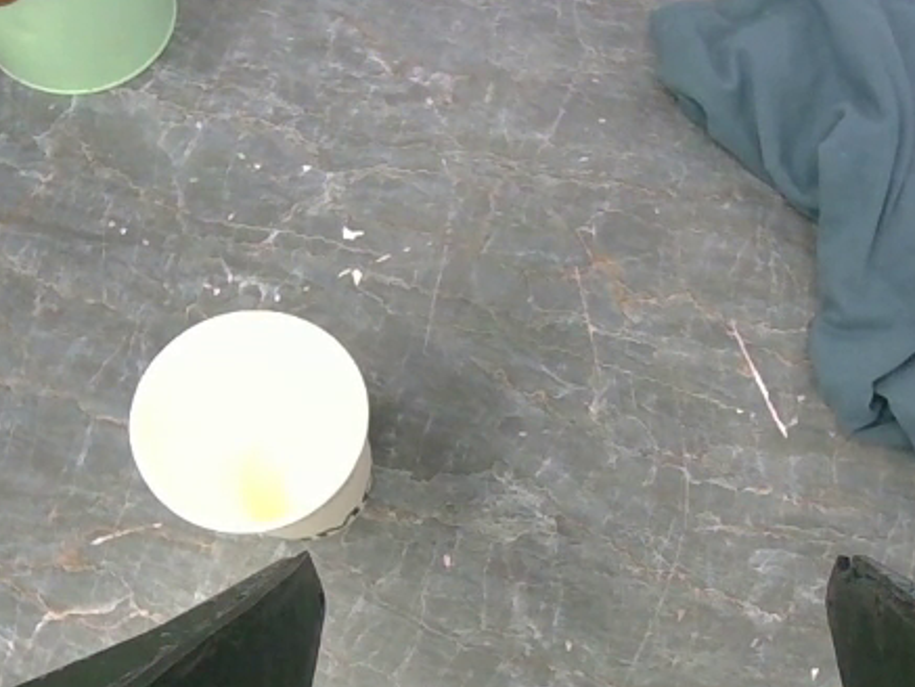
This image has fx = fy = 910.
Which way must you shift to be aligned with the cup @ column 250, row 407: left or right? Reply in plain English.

To center on the cup @ column 250, row 407, the arm must translate left.

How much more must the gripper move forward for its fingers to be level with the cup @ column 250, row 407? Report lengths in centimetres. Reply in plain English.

Counting only the direction the gripper points, the cup @ column 250, row 407 is ahead of the jaw tips by 15.8 centimetres.

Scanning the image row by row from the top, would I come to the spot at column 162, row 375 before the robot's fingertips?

Yes.

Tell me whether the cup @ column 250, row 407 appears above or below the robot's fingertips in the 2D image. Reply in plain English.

In the 2D image, the cup @ column 250, row 407 is above the robot's fingertips.

